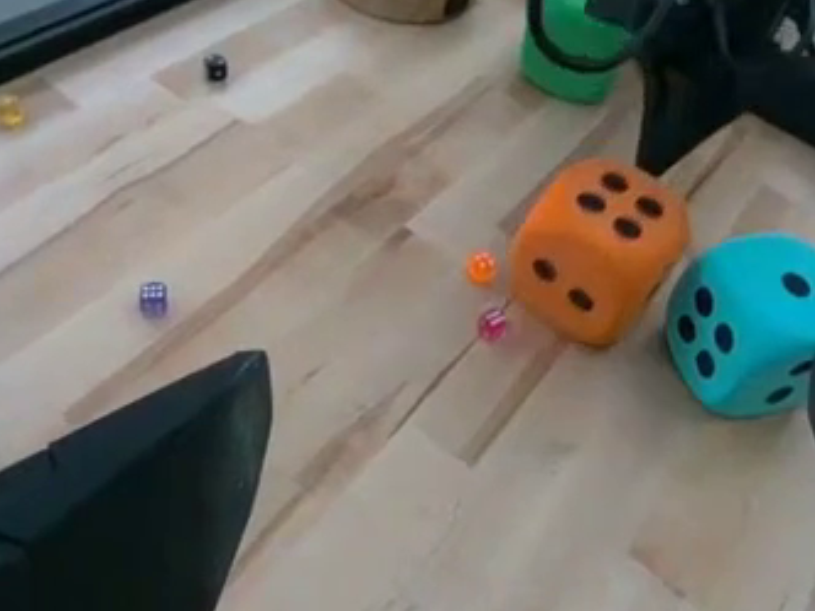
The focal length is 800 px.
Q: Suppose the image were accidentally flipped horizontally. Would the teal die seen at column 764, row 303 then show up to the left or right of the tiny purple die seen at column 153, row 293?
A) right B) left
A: B
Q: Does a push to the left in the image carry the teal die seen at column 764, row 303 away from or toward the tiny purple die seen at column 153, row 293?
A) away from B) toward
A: B
